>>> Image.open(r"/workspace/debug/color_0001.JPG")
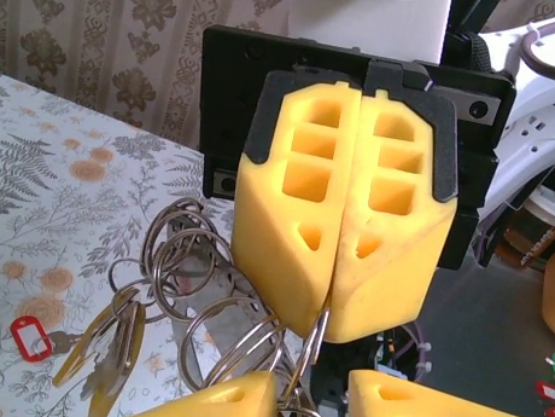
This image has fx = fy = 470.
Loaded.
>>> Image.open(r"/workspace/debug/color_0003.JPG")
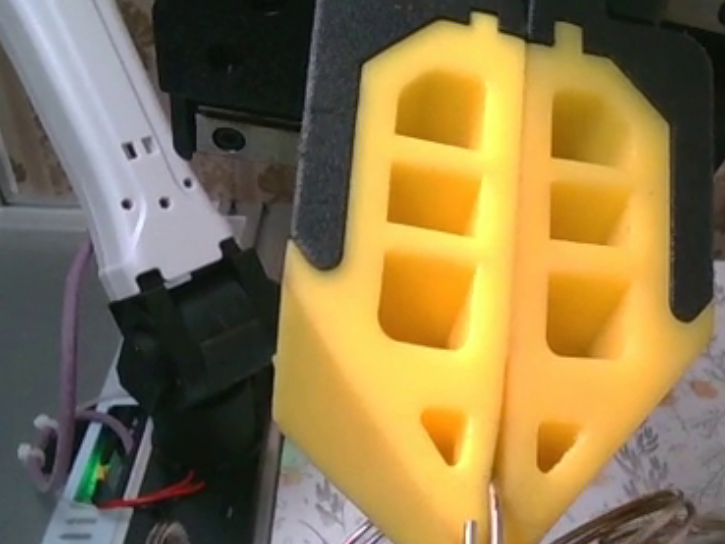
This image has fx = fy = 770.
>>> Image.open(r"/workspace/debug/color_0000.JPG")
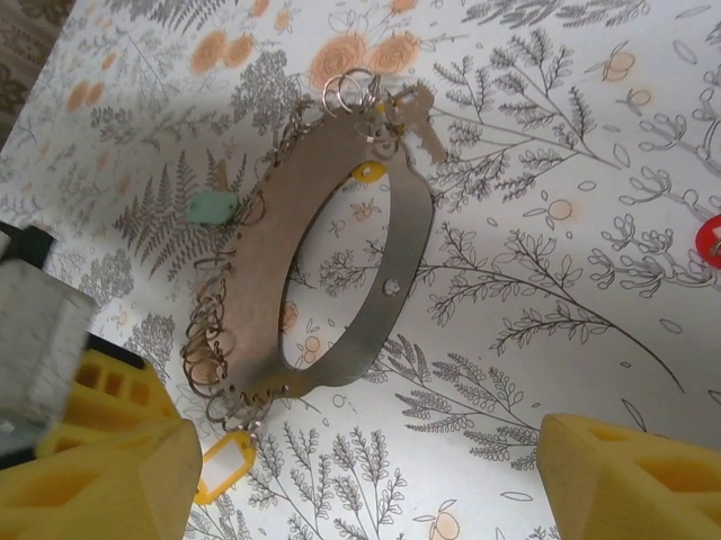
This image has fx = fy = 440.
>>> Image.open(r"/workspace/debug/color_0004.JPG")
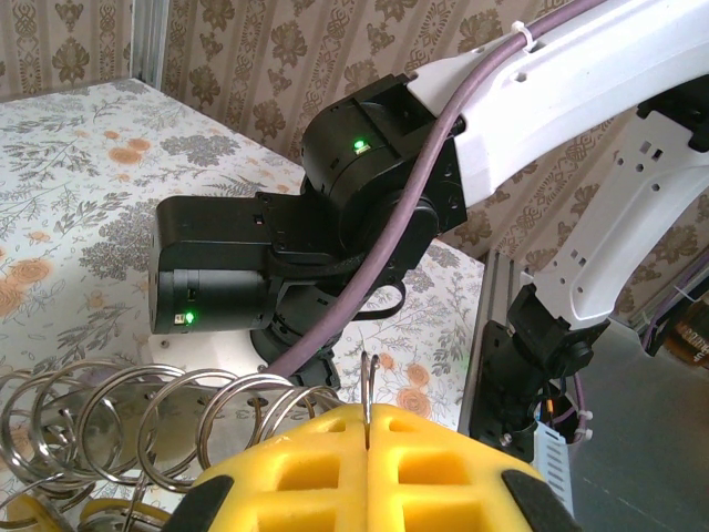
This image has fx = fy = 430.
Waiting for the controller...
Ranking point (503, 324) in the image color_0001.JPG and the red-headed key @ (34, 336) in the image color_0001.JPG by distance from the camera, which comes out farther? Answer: Point (503, 324) in the image color_0001.JPG
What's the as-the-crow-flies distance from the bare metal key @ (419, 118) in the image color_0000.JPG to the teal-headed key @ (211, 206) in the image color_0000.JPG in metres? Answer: 0.150 meters
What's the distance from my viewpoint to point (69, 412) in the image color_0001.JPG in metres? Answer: 0.380 meters
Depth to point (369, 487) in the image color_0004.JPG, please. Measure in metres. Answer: 0.061 meters
